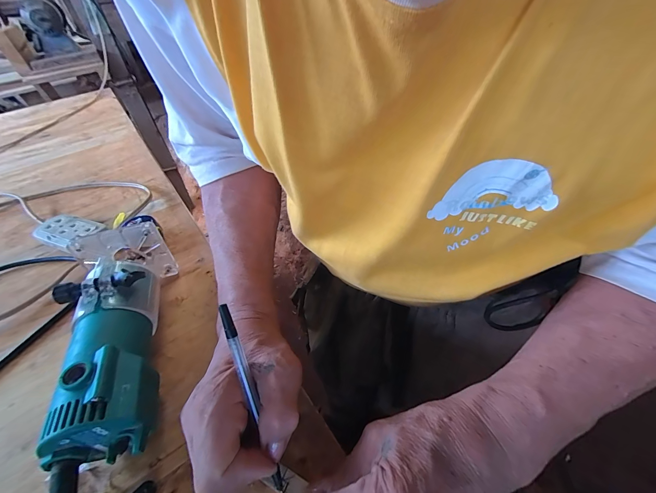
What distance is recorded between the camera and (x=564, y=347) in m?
0.21

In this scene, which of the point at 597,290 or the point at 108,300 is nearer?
the point at 597,290

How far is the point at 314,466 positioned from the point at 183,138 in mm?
315

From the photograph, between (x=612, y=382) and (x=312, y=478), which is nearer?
(x=612, y=382)

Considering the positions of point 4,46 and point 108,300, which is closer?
point 108,300

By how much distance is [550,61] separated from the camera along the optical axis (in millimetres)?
120

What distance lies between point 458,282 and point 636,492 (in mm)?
960

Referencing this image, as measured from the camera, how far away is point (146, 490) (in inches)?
9.22

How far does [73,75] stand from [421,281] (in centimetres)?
180.7

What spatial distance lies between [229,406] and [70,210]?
0.57 m

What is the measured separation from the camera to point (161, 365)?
310 millimetres

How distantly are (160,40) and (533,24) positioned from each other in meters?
0.23

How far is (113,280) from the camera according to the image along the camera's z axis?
294 mm

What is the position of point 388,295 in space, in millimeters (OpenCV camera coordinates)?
(55, 44, 275)

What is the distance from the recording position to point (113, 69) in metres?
1.40

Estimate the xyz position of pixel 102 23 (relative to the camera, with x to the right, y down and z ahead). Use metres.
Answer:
(-0.961, -0.950, 1.294)

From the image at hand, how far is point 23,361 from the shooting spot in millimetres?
329

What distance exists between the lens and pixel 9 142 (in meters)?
0.85

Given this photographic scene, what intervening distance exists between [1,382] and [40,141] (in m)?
0.82

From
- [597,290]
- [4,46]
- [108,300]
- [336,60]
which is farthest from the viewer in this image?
[4,46]

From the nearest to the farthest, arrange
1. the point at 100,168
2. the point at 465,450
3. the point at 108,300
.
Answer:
1. the point at 465,450
2. the point at 108,300
3. the point at 100,168

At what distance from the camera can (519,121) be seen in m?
0.14

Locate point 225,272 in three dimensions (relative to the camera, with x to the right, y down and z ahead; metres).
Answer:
(-0.098, 0.025, 0.291)
